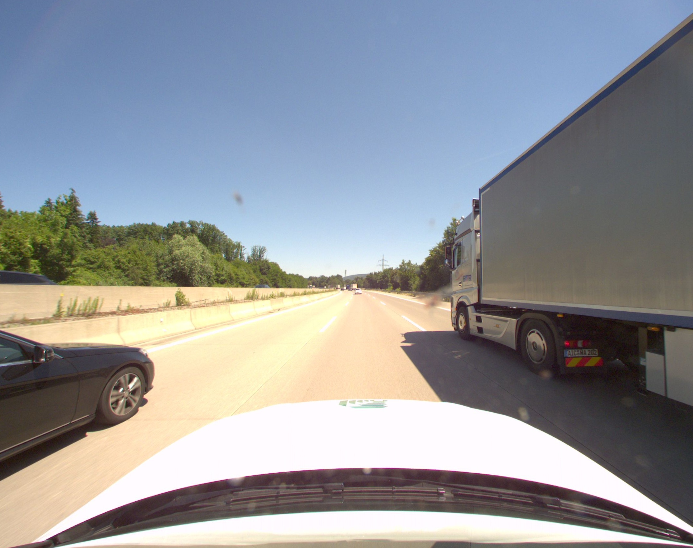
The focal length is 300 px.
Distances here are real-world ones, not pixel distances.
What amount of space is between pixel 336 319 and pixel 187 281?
46348 millimetres

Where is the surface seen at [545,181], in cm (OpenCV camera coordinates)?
(321, -146, 474)

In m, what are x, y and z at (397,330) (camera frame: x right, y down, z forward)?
(1.87, 2.05, 10.72)

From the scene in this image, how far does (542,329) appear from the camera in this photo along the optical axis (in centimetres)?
486

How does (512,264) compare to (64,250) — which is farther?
(64,250)

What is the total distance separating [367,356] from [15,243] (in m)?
39.9

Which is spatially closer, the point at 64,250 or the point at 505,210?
the point at 505,210

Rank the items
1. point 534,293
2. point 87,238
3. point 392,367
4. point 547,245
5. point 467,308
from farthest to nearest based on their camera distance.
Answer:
1. point 87,238
2. point 467,308
3. point 392,367
4. point 534,293
5. point 547,245

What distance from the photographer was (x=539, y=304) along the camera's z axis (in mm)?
4838

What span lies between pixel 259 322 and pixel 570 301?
12911 mm

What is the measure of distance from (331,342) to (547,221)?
19.8 ft

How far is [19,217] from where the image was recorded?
124 ft

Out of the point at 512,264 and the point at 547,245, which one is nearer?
the point at 547,245

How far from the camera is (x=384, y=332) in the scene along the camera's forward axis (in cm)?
1035

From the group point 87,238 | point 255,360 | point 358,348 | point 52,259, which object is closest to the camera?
point 255,360

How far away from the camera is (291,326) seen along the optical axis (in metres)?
12.8

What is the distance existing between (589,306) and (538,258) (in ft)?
4.19

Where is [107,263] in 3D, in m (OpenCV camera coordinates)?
(-29.96, -1.27, 38.99)

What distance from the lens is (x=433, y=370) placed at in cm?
541

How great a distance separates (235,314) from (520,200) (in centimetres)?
1446

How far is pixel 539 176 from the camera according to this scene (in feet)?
16.9

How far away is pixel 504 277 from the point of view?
598 centimetres

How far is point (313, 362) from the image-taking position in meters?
6.24
